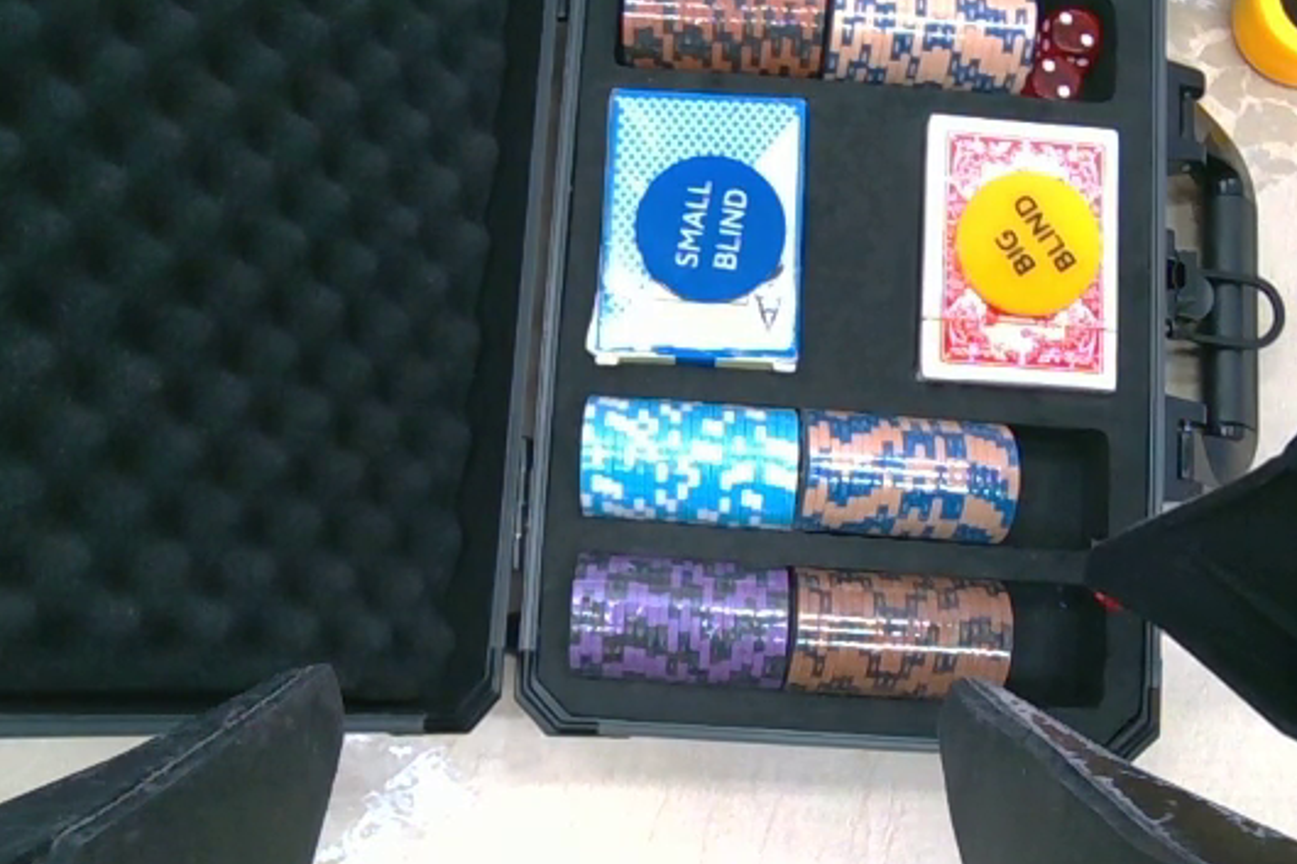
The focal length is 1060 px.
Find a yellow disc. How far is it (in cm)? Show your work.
Pixel: (1026, 238)
Edges: (980, 195), (1080, 295)
Size in pixels = sqrt((1080 - 980)^2 + (295 - 195)^2) = 141 px
Physical size: about 4.7 cm
Distance from the camera = focal length * physical size / size in pixels = 1060 * 4.7 / 141 = 35.3 cm
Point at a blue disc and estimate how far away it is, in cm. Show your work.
Pixel: (710, 214)
Edges: (657, 176), (763, 282)
Size in pixels = sqrt((763 - 657)^2 + (282 - 176)^2) = 150 px
Physical size: about 4.9 cm
Distance from the camera = focal length * physical size / size in pixels = 1060 * 4.9 / 150 = 34.6 cm
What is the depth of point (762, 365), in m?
0.344
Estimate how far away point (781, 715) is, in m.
0.336
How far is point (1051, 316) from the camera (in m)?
0.348
